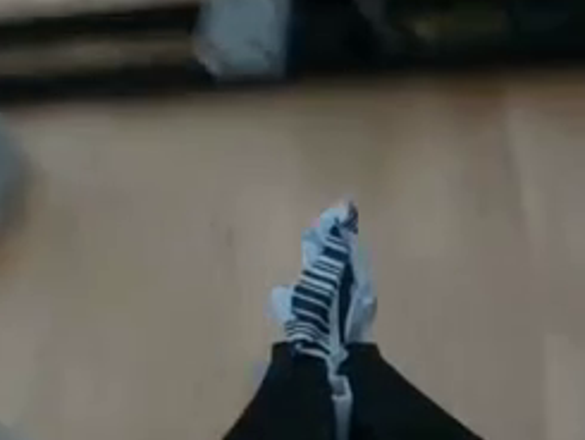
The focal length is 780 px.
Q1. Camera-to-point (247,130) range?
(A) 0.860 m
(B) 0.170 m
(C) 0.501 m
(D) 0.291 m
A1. (C)

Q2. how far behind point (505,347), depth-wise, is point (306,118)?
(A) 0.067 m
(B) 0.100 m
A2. (B)

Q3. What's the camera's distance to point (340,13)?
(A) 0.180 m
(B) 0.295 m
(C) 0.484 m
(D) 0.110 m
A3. (C)

